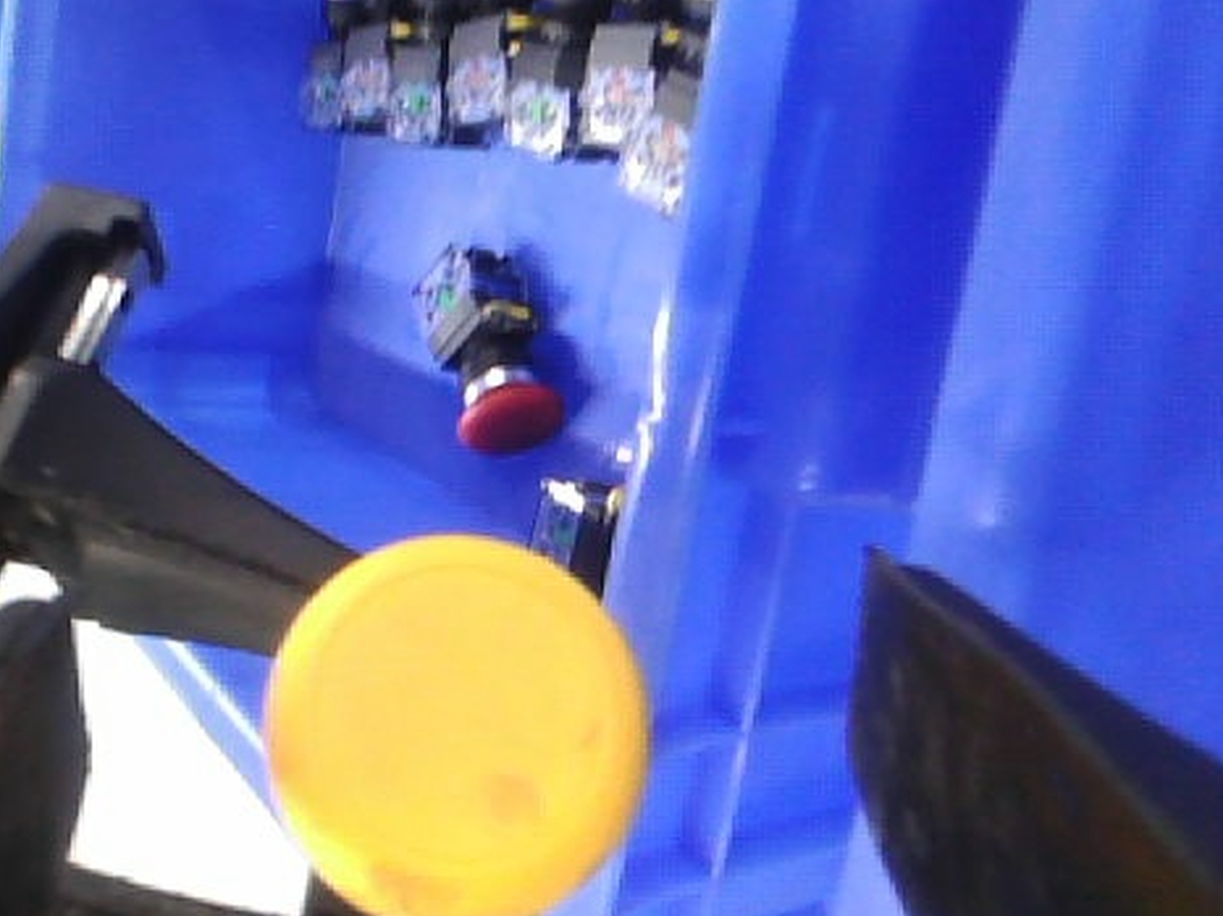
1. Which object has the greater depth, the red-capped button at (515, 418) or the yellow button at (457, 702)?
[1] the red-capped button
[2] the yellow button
1
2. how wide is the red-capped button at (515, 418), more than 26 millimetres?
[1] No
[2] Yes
2
